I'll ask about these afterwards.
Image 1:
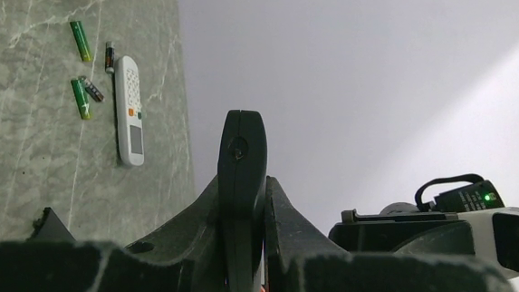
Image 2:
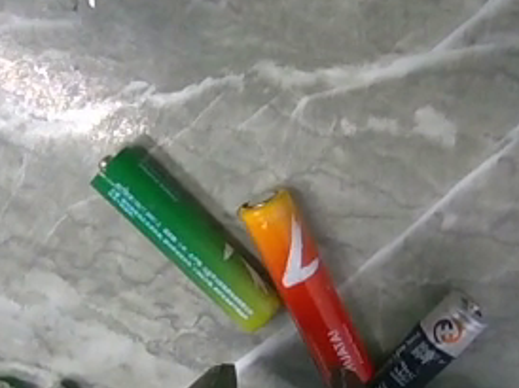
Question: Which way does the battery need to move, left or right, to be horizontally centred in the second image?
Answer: Right.

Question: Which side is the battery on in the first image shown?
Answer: Left.

